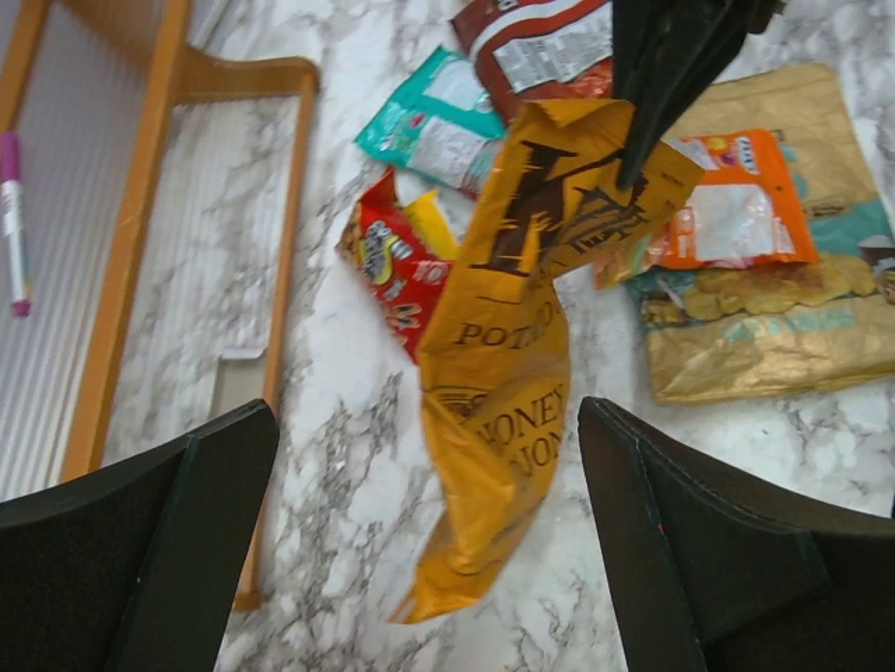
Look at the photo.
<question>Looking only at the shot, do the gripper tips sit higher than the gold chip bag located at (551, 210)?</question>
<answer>no</answer>
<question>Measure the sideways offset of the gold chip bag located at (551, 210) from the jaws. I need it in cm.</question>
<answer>4.9 cm to the right</answer>
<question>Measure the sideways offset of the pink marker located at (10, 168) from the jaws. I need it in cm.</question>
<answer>29.6 cm to the left</answer>
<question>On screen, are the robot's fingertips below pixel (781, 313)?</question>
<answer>yes</answer>
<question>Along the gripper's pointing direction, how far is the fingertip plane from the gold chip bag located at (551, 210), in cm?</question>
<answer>10.6 cm</answer>
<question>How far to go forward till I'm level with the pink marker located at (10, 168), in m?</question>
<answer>0.253 m</answer>
